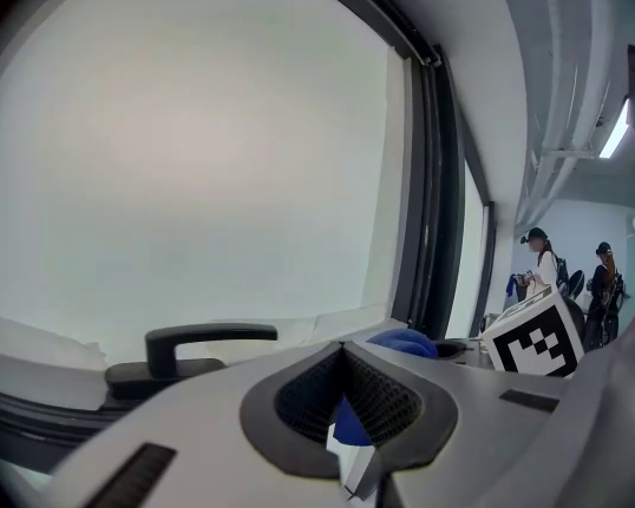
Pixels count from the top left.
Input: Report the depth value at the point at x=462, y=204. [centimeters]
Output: around 29.4 cm
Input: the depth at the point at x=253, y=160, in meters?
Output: around 0.183 m
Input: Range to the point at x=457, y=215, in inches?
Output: around 11.3 in
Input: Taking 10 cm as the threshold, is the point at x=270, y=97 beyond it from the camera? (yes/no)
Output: yes
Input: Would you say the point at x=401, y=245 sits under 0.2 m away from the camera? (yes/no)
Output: no
